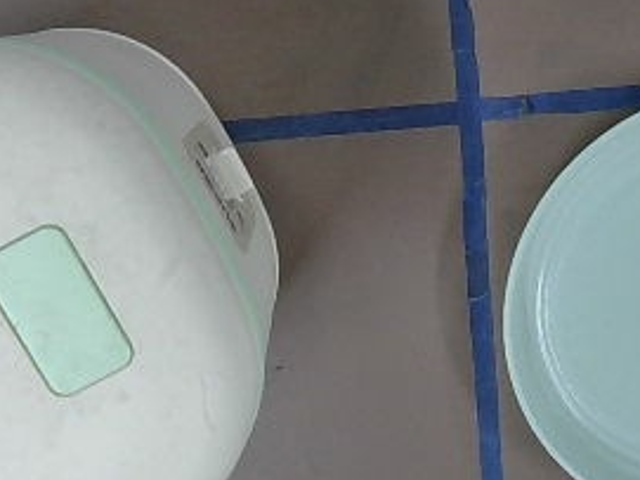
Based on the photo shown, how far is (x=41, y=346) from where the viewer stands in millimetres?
307

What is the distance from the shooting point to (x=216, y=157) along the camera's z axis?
398 mm

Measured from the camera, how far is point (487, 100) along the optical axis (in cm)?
47.3

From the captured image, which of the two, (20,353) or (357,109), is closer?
(20,353)

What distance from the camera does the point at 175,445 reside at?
31.7 cm

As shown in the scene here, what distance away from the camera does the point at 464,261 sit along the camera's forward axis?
49.2 centimetres

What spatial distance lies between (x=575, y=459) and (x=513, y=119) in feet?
0.512

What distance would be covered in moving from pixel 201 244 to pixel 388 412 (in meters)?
0.218

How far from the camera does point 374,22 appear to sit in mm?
467

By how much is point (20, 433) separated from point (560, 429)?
0.264 meters

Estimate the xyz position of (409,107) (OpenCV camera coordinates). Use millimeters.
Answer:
(39, -58, 475)

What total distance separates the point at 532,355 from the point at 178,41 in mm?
208

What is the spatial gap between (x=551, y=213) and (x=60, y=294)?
0.238 metres

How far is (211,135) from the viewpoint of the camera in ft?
1.369

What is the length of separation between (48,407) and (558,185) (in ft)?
0.795

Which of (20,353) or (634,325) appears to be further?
(634,325)

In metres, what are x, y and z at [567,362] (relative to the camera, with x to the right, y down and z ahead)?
(0.112, 0.056, 0.491)

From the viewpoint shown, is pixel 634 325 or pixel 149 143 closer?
pixel 149 143

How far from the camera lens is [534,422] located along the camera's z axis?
1.580 ft

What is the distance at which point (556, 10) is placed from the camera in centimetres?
46.2

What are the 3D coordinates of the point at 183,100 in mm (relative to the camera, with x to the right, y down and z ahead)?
(-51, -52, 408)
